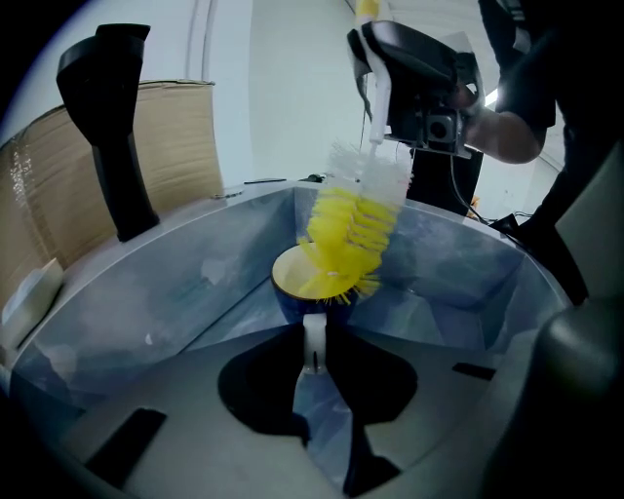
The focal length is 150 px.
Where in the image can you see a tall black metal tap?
(108, 135)

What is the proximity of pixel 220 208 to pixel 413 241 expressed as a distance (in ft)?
0.774

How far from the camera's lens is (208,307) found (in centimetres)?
15.1

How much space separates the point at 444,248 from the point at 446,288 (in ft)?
0.225

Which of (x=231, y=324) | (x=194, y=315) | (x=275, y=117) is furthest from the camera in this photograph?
(x=275, y=117)

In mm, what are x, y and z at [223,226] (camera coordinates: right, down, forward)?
(-97, -26, 145)

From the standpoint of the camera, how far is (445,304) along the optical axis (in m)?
0.178

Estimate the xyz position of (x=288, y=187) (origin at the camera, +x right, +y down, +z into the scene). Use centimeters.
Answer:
(-3.9, -9.9, 22.0)

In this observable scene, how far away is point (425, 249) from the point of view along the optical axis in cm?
16.5

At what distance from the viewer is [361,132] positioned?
1.336 meters

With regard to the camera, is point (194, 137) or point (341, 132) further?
point (341, 132)

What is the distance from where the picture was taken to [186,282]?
122 mm

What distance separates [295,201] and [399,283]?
0.213 metres

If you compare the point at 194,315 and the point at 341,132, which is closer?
the point at 194,315

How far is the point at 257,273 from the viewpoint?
21.1cm

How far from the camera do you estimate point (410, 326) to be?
15.8 centimetres

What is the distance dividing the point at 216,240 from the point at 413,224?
0.756 ft

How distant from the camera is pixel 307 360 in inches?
3.76

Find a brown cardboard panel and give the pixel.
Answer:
(183, 135)
